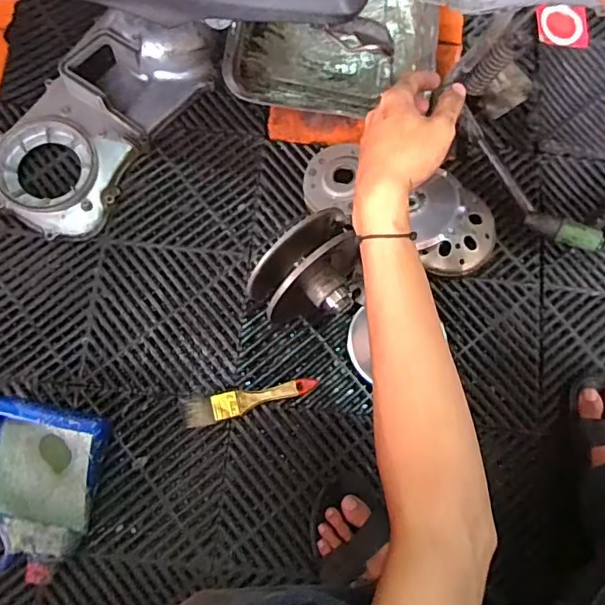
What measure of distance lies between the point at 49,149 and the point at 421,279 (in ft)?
1.974

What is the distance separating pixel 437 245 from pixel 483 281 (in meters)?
0.091

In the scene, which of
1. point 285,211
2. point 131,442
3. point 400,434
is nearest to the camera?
point 400,434

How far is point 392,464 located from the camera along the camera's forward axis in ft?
1.239

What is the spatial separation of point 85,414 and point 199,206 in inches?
12.60

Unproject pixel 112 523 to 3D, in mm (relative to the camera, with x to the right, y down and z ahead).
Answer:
(-237, 277, 650)

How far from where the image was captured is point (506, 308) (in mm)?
740

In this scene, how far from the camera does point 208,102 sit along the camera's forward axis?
2.561ft

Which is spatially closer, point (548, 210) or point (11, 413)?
point (11, 413)

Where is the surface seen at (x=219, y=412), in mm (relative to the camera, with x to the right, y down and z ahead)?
(-105, 140, 671)

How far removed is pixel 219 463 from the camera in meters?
0.672

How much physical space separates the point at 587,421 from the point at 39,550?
682 mm

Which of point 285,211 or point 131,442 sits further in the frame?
point 285,211

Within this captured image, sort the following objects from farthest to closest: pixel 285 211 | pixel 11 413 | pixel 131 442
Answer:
pixel 285 211 → pixel 131 442 → pixel 11 413

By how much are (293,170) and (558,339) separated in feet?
1.420

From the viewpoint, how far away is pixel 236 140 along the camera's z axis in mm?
778

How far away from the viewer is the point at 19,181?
719 millimetres

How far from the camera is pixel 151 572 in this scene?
2.092ft

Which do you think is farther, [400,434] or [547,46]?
[547,46]

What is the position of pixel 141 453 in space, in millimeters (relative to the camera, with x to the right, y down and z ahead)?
(-207, 194, 673)

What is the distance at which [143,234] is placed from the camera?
73.8 cm

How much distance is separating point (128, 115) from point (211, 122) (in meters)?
0.117

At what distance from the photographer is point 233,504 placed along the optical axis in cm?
66.1
